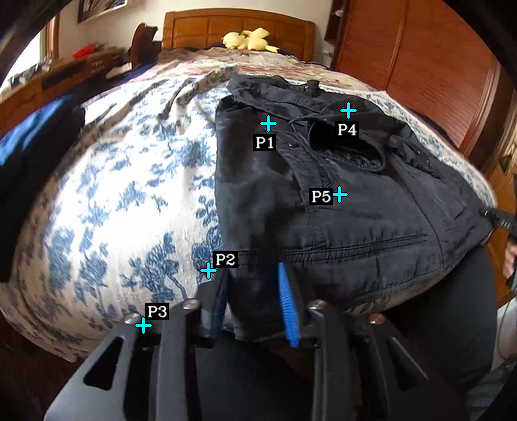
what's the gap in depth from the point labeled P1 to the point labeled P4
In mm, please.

By about 89 millimeters.

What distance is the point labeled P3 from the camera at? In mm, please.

Roughly 62 millimeters from the viewpoint.

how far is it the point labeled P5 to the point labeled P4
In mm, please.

Roughly 359 millimeters.

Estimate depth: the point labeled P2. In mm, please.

120 millimeters.

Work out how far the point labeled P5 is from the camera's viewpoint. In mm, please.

Looks like 160 millimeters.

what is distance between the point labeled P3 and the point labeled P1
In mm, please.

Roughly 316 millimeters.

